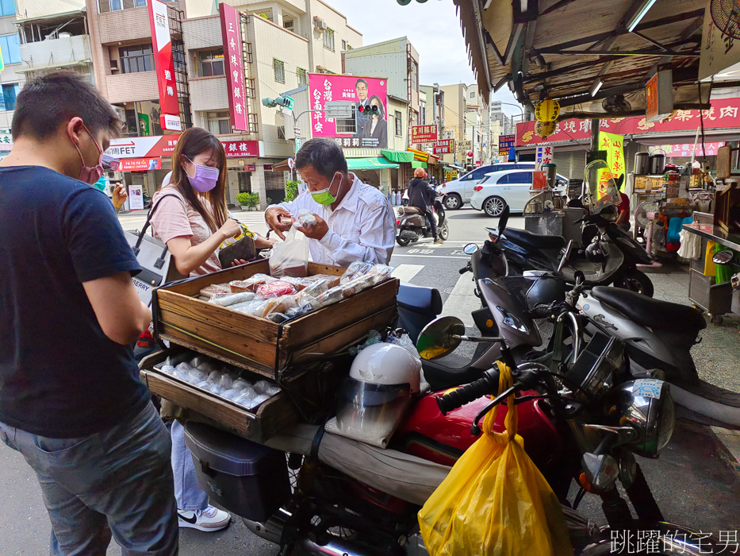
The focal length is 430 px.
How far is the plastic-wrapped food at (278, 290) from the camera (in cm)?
174.5
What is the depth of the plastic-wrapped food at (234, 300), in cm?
160.9
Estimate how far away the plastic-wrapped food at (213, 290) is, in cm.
176.5
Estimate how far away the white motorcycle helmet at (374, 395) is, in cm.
147.4
